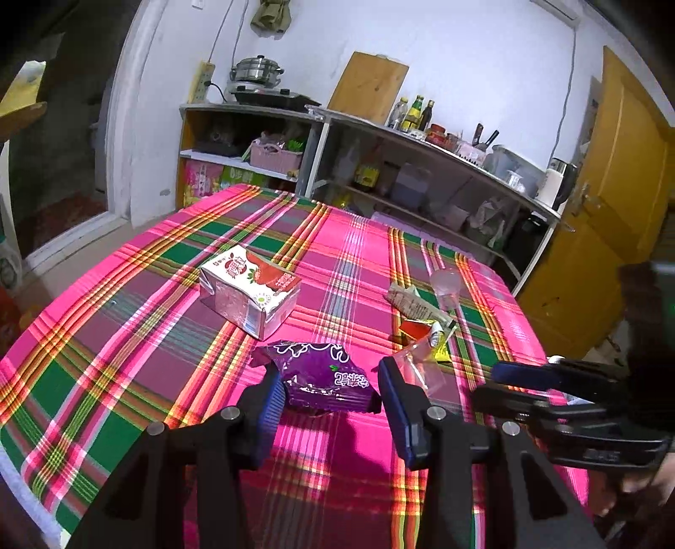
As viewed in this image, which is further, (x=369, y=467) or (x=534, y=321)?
(x=534, y=321)

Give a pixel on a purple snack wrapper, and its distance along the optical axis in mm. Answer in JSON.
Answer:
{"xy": [314, 363], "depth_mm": 109}

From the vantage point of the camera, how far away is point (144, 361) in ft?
0.466

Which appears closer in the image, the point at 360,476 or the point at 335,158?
the point at 360,476

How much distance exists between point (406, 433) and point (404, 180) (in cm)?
124.4

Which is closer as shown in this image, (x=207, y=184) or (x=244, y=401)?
(x=244, y=401)

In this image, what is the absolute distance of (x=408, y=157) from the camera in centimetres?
112.8

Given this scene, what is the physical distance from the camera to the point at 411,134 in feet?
3.310

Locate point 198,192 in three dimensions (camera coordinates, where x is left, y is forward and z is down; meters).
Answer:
(0.705, 1.134, -0.533)

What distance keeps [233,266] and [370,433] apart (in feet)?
0.540

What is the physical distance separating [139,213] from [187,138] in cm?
44.2

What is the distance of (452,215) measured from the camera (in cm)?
113.3

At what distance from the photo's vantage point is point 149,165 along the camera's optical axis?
0.867m

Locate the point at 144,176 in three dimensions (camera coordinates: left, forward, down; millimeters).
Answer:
(887, 871, -552)

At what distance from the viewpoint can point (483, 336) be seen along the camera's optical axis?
0.285 metres

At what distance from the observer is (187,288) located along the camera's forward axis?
211mm

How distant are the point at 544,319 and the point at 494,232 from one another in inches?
22.00

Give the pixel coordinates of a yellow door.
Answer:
(612, 211)

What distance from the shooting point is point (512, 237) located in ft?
3.751
